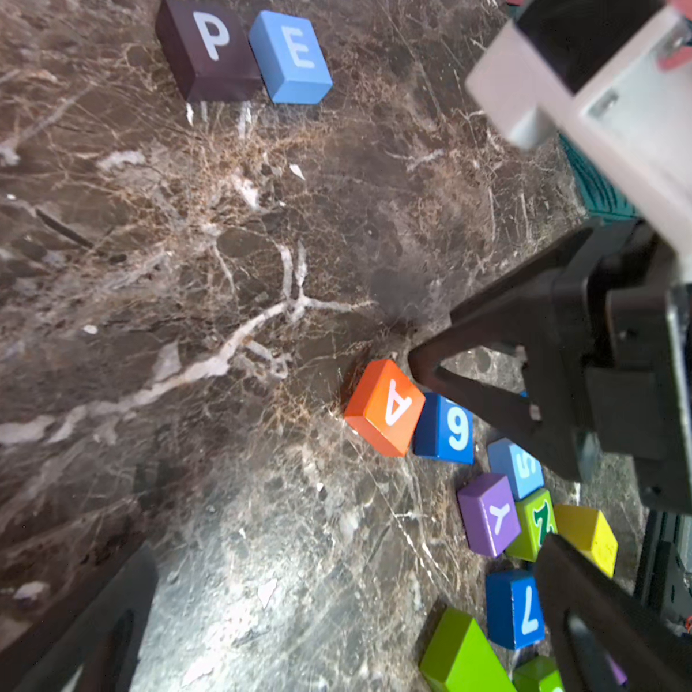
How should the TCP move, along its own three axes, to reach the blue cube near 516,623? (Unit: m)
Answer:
0.087 right, 0.121 down, 0.050 forward
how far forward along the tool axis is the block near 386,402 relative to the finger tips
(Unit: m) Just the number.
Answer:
0.076
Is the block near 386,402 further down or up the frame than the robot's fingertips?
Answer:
up
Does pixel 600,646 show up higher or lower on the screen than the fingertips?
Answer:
lower
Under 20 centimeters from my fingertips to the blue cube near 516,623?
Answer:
yep
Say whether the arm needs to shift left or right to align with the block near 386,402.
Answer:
right
